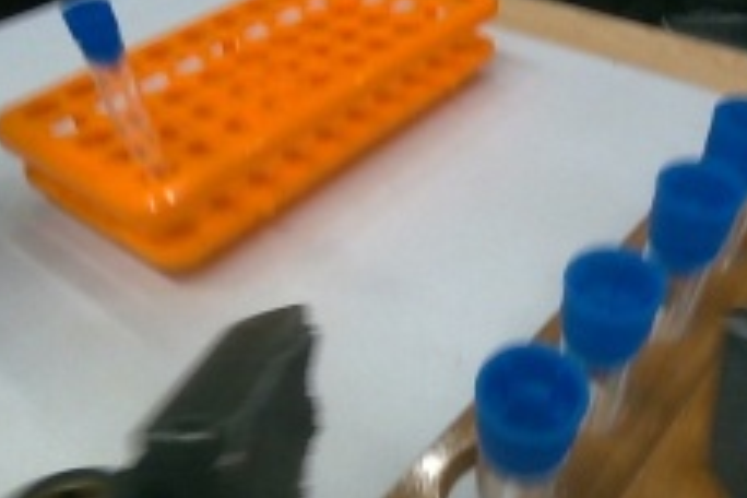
Query: relative to the blue cap at x=532, y=381, is the orange rack at x=280, y=83 left or right in the picture?
Result: Left
Query: Look at the orange rack at x=280, y=83. Is the blue cap at x=532, y=381 farther from the camera than that, or closer?
Result: Closer
Query: Taking the orange rack at x=280, y=83 as the starting point, is the blue cap at x=532, y=381 up or down in the frame?
Result: Down
